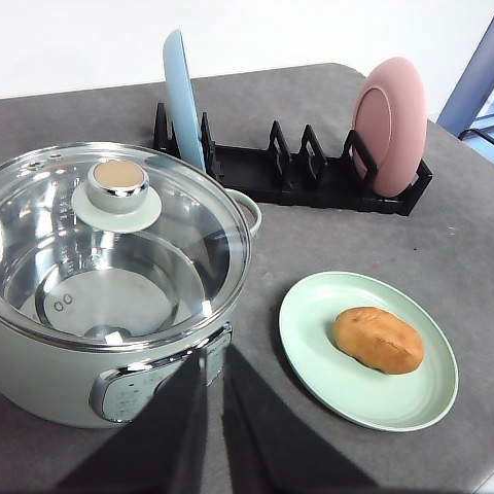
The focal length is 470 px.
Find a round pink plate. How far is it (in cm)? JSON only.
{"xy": [390, 124], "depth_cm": 64.2}
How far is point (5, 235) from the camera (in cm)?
41.4
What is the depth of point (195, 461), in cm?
9.6
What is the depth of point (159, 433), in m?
0.08
